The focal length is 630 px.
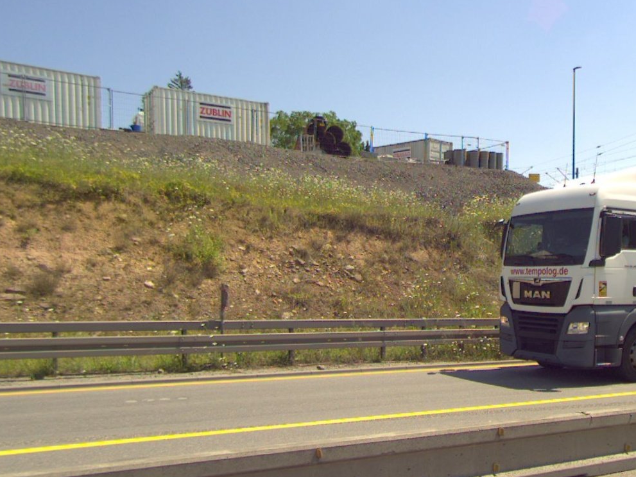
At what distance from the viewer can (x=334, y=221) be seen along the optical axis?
20384 millimetres

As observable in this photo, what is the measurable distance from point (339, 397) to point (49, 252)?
1043 cm

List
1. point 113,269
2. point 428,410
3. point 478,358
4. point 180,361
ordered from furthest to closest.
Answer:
point 113,269
point 478,358
point 180,361
point 428,410

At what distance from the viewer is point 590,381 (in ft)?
32.4

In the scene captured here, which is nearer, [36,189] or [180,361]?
[180,361]

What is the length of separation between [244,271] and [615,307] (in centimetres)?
1011

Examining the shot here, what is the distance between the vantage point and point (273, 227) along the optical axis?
19.2 metres

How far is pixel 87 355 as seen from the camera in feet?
37.8

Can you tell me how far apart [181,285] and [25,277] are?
336cm

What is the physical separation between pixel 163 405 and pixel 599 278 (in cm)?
720

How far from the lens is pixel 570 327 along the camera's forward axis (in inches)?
431

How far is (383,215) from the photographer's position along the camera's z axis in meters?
20.9

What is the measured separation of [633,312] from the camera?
10.5 meters

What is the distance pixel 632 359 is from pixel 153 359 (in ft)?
28.0

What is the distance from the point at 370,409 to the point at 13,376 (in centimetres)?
569

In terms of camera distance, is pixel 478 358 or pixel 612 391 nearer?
pixel 612 391

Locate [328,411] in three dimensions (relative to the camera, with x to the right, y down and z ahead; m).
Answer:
(0.14, 2.07, 7.79)

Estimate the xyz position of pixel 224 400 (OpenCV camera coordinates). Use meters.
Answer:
(-1.21, 2.05, 8.38)

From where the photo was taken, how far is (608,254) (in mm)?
10356

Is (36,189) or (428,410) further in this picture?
(36,189)

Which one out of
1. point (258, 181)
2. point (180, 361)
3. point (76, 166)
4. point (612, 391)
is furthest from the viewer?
point (258, 181)

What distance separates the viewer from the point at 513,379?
10241mm

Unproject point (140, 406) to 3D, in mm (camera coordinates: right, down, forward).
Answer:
(-2212, 2043, 8214)
